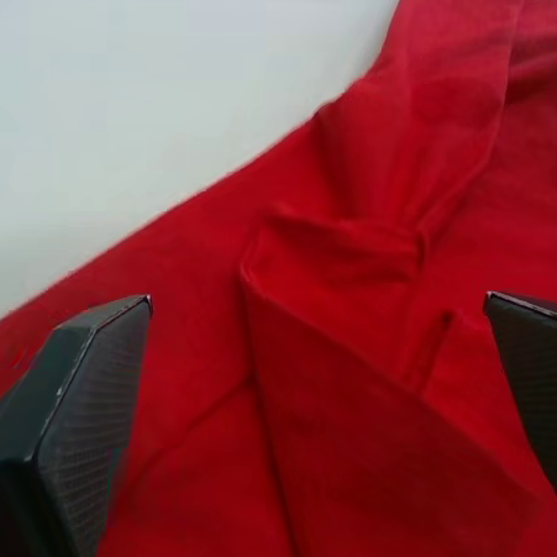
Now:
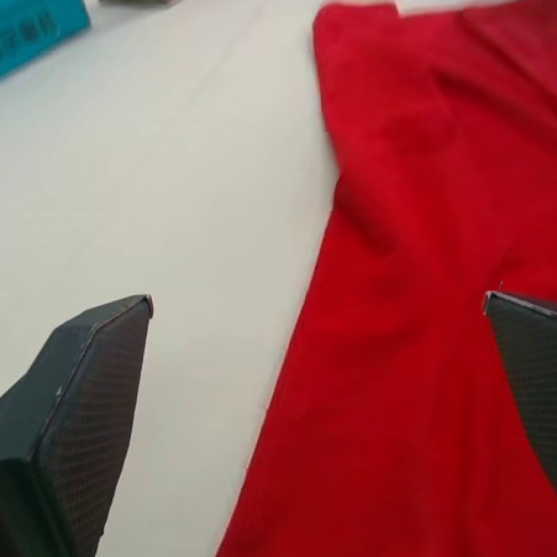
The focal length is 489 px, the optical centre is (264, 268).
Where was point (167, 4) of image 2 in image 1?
out of view
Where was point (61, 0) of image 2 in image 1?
out of view
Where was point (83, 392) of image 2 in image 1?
on the gripper
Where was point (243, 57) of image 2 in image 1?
out of view
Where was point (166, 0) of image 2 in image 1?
out of view
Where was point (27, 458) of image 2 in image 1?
on the gripper
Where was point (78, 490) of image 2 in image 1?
on the gripper
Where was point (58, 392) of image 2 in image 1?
on the gripper
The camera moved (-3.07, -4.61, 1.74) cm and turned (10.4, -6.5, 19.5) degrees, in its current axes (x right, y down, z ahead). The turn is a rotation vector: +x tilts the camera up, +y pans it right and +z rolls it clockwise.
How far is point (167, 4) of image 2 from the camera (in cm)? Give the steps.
Match in image 1: out of view, so can't triangulate
Depth by eye ≈ 48.5 cm
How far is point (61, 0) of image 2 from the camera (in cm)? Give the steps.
Match in image 1: out of view, so can't triangulate
Depth by eye ≈ 44.6 cm
